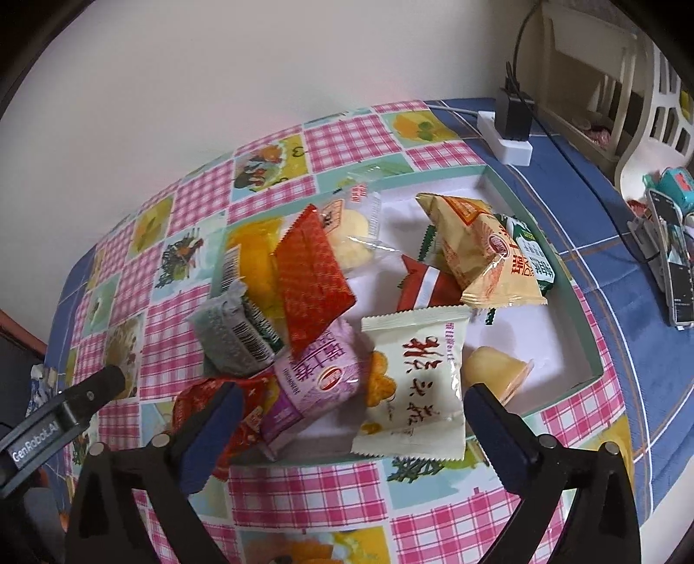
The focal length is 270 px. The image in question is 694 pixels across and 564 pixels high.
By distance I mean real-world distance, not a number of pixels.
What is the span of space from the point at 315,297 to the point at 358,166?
222 mm

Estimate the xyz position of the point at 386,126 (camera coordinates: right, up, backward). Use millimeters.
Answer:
(54, 274, -342)

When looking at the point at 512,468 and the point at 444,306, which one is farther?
the point at 444,306

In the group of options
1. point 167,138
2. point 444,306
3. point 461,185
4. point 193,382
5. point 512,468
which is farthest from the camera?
point 167,138

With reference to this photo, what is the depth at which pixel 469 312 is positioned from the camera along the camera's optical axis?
147mm

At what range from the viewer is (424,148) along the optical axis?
11.85 inches

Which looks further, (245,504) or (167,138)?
(167,138)

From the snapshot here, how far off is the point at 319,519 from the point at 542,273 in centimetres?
23.9

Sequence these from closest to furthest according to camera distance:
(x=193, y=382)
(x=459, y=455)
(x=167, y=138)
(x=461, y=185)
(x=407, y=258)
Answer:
(x=459, y=455) < (x=407, y=258) < (x=193, y=382) < (x=461, y=185) < (x=167, y=138)

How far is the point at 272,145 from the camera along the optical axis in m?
0.361

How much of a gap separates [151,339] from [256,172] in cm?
27.2

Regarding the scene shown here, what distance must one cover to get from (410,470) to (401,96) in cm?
53.7

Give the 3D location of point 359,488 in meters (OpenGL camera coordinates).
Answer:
(0.006, -0.125, -0.150)

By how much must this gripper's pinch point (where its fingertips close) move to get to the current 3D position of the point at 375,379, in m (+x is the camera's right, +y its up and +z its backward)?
(0.012, -0.004, -0.013)

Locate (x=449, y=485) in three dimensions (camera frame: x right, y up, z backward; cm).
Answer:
(6.5, -12.0, -13.9)

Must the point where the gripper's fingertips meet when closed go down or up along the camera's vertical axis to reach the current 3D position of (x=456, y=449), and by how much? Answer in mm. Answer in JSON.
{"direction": "down", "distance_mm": 43}

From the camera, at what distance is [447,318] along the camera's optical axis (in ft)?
0.481

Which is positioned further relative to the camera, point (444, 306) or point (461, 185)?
point (461, 185)

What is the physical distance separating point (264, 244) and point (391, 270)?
0.355ft

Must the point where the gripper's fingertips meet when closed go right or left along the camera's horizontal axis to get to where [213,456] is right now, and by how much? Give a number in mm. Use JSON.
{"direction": "left", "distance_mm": 49}

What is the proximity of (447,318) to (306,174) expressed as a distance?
0.892 feet

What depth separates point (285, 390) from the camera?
157 mm

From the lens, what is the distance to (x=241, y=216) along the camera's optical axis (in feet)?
1.004

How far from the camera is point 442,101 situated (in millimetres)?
374

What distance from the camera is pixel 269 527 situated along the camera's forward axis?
0.465 ft

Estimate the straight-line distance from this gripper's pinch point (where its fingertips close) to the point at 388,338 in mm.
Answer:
33

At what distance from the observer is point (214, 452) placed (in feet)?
0.245
